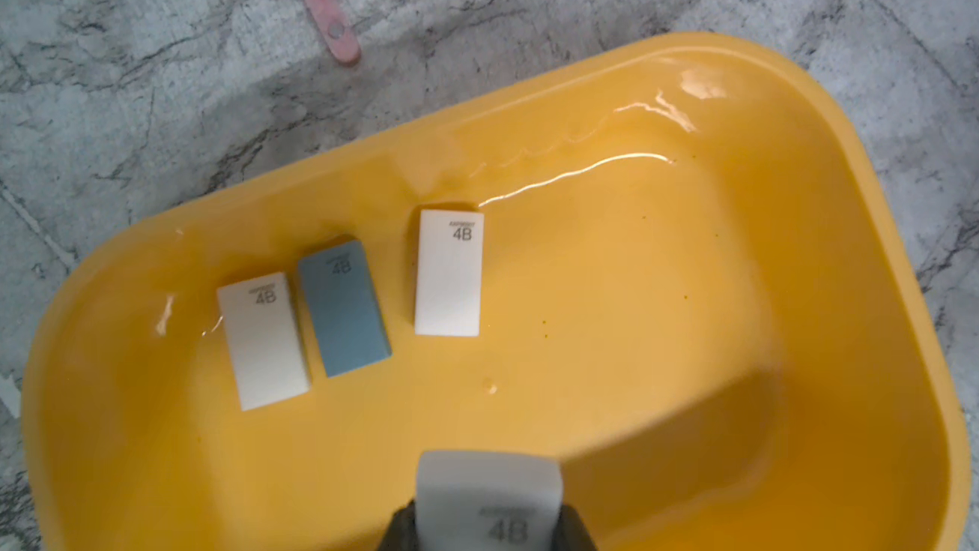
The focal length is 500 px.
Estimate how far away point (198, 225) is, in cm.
14.1
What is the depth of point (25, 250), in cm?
19.9
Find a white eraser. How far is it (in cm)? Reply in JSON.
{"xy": [452, 231], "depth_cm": 18.9}
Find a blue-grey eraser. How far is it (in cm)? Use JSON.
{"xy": [337, 284], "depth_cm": 18.7}
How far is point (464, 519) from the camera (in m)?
0.079
